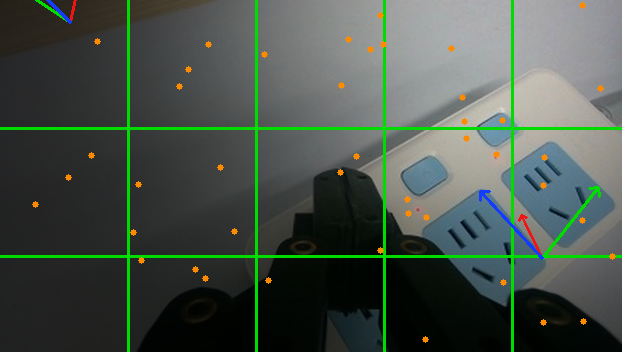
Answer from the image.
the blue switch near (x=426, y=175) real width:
1cm.
